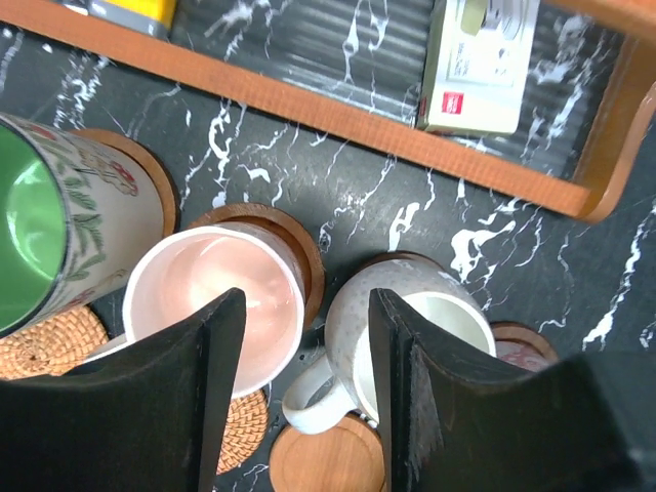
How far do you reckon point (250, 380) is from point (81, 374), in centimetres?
About 14.6 cm, straight-line.
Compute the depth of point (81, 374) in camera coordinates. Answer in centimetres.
About 6.7 cm.
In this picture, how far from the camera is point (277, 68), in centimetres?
27.6 cm.
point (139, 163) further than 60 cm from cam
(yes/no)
No
